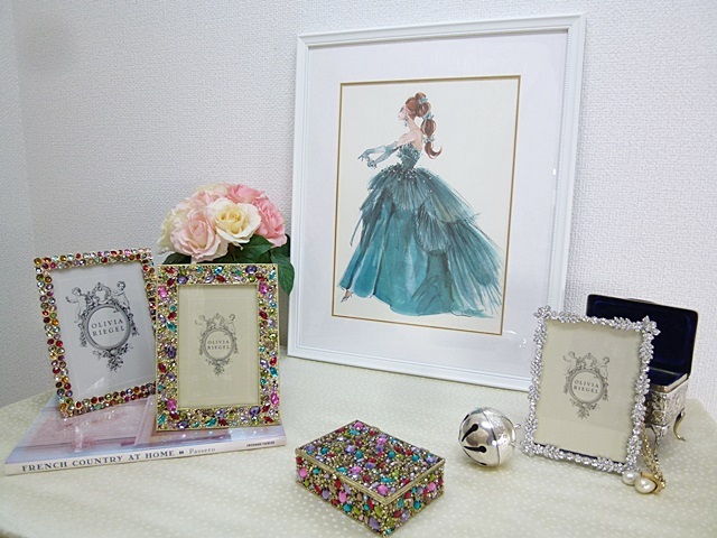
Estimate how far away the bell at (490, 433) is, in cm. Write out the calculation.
Endpoints: (487, 407), (487, 466)
Real span: about 6.7 cm
Apparent span = 466 - 407 = 59 px
Focal length: about 500 px
Depth = focal length * real span / apparent span = 500 * 6.7 / 59 = 56.8 cm
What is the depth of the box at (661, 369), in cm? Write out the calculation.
Endpoints: (656, 303), (656, 445)
Real span: about 18.2 cm
Apparent span = 445 - 303 = 142 px
Depth = focal length * real span / apparent span = 500 * 18.2 / 142 = 64.1 cm
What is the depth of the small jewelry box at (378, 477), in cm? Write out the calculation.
Endpoints: (313, 440), (425, 507)
Real span: about 13.5 cm
Apparent span = sqrt((425 - 313)^2 + (507 - 440)^2) = 131 px
Depth = focal length * real span / apparent span = 500 * 13.5 / 131 = 51.5 cm
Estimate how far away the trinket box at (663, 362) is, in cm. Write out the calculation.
Endpoints: (655, 302), (655, 445)
Real span: about 18.3 cm
Apparent span = 445 - 302 = 143 px
Depth = focal length * real span / apparent span = 500 * 18.3 / 143 = 64.0 cm
